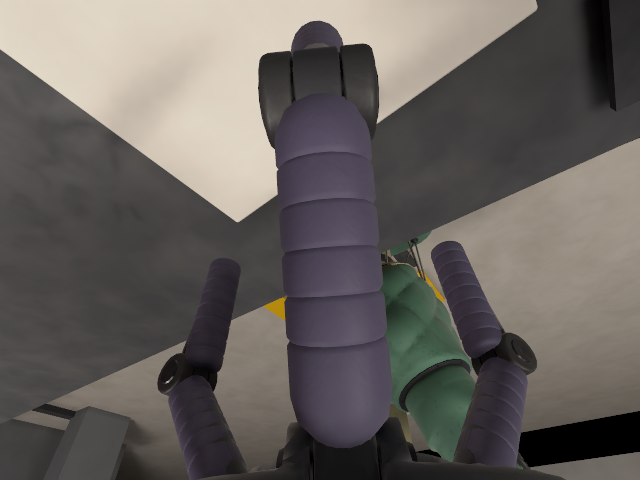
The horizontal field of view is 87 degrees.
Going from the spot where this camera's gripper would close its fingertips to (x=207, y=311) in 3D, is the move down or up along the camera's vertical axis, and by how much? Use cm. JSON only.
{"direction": "down", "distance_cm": 3.9}

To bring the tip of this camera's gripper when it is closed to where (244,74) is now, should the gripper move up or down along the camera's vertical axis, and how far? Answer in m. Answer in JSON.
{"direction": "up", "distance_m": 0.078}

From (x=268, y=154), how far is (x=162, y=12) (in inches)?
3.49

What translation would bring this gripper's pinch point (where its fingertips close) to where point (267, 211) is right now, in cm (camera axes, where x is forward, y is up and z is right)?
(13.2, 1.0, -4.5)

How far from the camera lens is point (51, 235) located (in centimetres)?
27.6

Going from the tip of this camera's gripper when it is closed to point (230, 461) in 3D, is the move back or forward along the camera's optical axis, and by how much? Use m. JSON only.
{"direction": "back", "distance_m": 0.044}

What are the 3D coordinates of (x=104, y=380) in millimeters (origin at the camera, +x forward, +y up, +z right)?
(2571, -1062, -1628)

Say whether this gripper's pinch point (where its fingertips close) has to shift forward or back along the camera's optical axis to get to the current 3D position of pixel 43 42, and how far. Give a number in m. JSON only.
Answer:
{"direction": "forward", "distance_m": 0.038}

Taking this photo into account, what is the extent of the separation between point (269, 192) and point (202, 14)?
0.359ft

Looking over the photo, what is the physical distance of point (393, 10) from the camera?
0.540 ft

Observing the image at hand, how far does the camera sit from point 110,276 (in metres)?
0.316

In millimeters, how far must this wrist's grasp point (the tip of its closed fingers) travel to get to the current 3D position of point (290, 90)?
88

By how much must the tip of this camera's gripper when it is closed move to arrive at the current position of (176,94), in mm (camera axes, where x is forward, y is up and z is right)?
(58, 70, -84)

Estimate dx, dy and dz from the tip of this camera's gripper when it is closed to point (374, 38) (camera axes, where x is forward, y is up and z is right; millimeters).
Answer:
(41, 91, 24)

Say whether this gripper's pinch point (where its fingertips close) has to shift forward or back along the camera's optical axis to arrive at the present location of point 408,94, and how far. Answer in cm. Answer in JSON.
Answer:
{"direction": "forward", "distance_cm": 6.2}

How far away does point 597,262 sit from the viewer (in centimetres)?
171.0

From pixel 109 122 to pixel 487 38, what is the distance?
8.45 inches

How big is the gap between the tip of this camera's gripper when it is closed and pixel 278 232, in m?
0.153

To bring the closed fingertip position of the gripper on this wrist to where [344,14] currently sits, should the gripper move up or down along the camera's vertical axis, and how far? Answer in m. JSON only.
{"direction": "up", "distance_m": 0.098}

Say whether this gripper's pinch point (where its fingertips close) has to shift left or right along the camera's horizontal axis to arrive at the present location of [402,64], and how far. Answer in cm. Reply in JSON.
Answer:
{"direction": "right", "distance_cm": 4.0}
